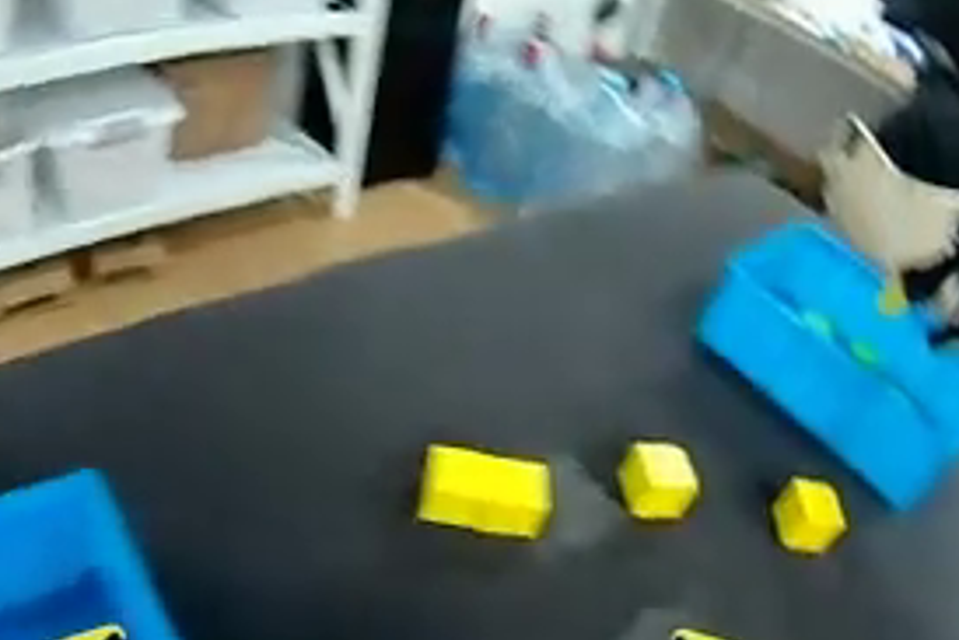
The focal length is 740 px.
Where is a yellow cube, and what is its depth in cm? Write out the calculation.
Location: (481, 494)
Edges: (426, 481), (549, 505)
Size in pixels = sqrt((549 - 426)^2 + (505 - 481)^2) = 125 px
True size: about 6.7 cm
Depth = focal length * true size / size in pixels = 740 * 6.7 / 125 = 39.7 cm
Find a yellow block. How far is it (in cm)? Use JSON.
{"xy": [806, 512], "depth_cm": 39.4}
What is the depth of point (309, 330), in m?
0.489
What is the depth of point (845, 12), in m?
2.178
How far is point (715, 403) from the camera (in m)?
0.501
